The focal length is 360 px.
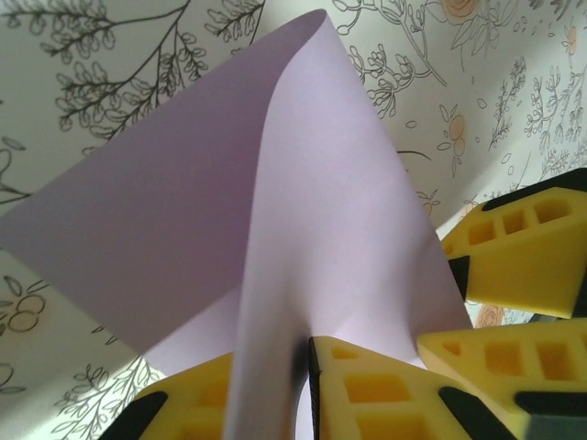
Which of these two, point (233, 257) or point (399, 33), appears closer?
point (233, 257)

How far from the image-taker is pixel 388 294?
12.1 cm

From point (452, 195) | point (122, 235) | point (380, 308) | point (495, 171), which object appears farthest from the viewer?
point (495, 171)

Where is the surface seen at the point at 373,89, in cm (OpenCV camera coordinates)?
(2.8, -4.8, 13.1)

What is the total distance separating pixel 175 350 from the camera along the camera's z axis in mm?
101

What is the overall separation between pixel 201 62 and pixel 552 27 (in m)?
0.22

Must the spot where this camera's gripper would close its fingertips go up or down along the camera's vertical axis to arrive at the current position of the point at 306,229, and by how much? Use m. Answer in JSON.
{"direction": "up", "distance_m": 0.032}

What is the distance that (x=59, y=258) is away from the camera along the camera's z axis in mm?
81

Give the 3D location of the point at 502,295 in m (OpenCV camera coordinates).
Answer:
(0.082, 0.030, 0.142)

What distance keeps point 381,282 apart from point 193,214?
0.06m

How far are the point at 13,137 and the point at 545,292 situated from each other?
0.17 m

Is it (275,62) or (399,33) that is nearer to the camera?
(275,62)

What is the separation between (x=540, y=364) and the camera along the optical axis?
0.313 ft

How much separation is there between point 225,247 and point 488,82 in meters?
0.16

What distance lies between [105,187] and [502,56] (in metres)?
0.20

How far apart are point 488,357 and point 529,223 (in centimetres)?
5.2

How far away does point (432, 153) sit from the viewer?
16.1 cm

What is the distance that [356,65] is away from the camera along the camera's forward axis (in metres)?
0.12

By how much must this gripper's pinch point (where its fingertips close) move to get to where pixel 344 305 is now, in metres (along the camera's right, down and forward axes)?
(0.013, -0.008, 0.016)

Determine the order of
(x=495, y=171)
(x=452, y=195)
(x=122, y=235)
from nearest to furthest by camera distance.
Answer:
(x=122, y=235)
(x=452, y=195)
(x=495, y=171)

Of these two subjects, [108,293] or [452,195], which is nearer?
[108,293]

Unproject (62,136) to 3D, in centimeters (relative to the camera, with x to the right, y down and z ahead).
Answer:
(-5.1, -1.8, 7.7)

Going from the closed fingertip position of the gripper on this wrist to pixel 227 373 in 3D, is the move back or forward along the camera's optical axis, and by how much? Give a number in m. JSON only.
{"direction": "back", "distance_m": 0.023}

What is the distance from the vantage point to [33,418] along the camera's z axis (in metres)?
0.08

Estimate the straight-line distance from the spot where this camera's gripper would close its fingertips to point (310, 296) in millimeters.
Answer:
14

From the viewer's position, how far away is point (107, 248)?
0.09 m

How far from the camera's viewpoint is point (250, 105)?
0.10 m
